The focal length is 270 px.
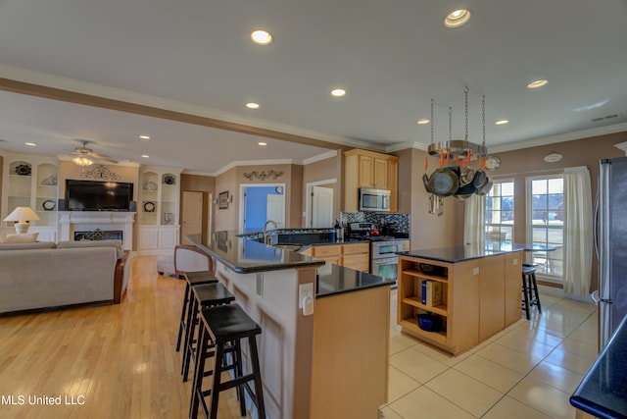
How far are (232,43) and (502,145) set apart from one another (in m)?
5.01

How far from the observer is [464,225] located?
5.22 meters

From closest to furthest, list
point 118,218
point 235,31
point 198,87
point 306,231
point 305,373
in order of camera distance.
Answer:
point 305,373, point 235,31, point 198,87, point 306,231, point 118,218

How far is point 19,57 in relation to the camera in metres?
2.25

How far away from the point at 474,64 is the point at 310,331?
247cm

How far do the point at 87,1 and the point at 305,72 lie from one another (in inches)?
60.0

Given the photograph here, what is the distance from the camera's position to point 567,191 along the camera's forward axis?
161 inches

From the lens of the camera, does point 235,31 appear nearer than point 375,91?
Yes

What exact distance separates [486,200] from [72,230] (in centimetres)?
951

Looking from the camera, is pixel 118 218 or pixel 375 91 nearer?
pixel 375 91

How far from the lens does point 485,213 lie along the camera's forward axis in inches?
199

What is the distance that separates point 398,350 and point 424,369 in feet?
1.12

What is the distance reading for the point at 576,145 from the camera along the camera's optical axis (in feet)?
13.5

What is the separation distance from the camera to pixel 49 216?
6828mm

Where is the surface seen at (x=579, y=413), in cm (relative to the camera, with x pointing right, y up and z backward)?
(125, -96, -126)

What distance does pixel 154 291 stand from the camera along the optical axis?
424 cm

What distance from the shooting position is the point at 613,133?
149 inches

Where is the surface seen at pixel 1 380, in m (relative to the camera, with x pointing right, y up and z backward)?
(-2.33, -1.27, -2.01)

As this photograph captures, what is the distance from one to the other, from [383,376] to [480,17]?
7.82 feet

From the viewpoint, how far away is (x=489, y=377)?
7.18 feet

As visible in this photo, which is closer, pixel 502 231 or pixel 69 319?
pixel 69 319

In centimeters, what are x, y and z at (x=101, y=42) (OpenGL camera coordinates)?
(-161, 126, -204)

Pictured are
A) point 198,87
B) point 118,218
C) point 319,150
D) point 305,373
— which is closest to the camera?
point 305,373
